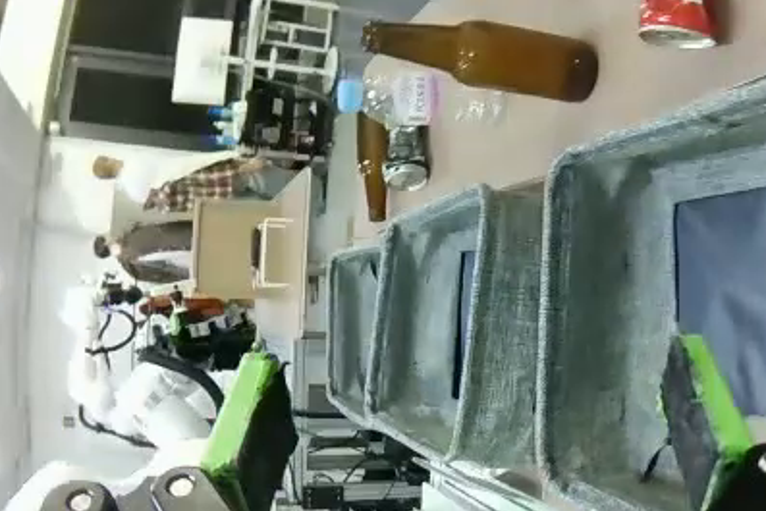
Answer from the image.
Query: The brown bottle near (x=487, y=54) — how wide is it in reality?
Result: 5.1cm.
